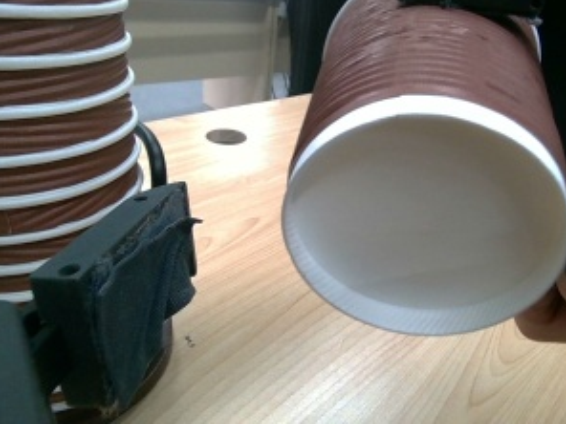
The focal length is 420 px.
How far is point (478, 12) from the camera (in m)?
0.113
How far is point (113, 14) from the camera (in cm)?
14.9
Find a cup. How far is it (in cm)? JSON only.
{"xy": [427, 209], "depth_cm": 8.5}
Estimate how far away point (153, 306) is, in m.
0.077
